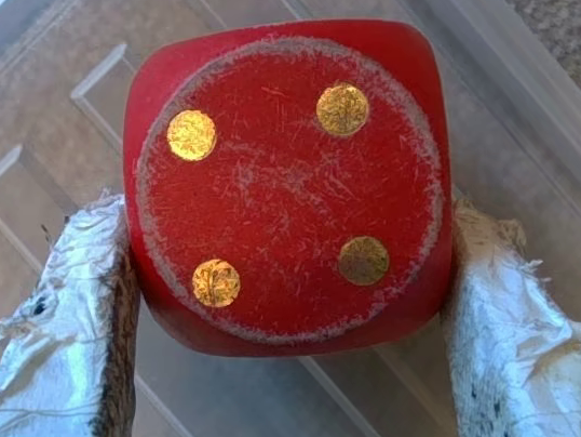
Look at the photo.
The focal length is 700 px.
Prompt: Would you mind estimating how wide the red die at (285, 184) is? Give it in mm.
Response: 53 mm

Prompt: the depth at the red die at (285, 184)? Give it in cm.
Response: 11.1 cm

